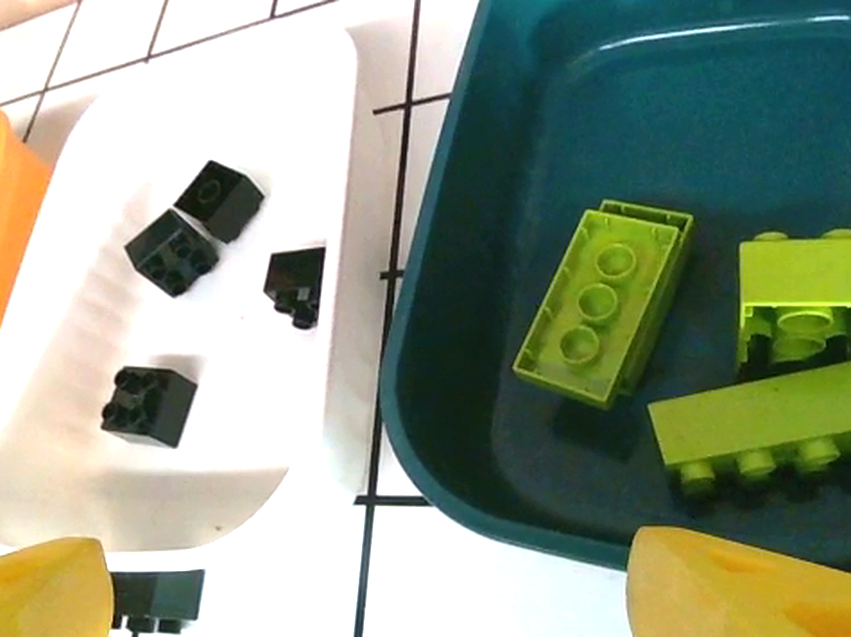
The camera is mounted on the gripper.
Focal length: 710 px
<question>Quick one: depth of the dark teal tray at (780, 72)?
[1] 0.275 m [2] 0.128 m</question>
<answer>[1] 0.275 m</answer>
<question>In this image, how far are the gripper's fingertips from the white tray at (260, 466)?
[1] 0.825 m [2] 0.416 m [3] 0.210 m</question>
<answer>[3] 0.210 m</answer>
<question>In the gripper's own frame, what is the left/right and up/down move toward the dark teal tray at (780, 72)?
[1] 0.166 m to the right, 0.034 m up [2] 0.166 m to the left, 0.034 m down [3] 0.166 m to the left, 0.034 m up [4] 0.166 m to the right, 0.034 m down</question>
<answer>[1] 0.166 m to the right, 0.034 m up</answer>
